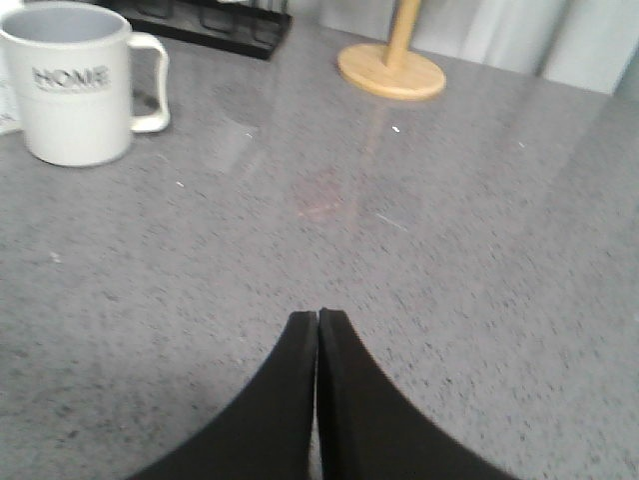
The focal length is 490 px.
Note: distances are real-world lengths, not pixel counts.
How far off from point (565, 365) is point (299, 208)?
0.208 m

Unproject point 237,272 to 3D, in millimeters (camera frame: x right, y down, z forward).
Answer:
(-51, 28, 318)

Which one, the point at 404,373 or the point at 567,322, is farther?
the point at 567,322

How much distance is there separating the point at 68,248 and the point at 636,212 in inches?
18.61

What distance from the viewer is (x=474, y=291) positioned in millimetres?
341

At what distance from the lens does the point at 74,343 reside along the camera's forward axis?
0.856 ft

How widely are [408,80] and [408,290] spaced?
0.334 meters

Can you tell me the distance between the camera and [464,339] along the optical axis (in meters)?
0.306

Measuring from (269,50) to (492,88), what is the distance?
28.3 cm

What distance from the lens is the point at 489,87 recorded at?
2.049 ft

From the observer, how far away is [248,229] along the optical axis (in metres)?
0.352

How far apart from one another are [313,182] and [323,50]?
29.8 centimetres

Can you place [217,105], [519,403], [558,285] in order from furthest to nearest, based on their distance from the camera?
[217,105]
[558,285]
[519,403]

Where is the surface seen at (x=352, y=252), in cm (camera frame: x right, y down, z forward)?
(2.6, 1.7, 35.0)

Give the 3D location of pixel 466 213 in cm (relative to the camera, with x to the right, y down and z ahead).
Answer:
(12.6, -1.2, 41.2)

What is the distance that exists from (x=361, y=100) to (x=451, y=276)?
0.871 ft

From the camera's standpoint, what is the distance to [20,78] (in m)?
0.333

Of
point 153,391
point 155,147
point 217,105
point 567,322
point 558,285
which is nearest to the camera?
point 153,391

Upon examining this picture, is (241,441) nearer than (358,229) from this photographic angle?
Yes

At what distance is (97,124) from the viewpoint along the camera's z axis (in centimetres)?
36.3

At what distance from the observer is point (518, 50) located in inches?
26.67

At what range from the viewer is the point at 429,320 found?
0.313 meters

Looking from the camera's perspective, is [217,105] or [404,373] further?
[217,105]
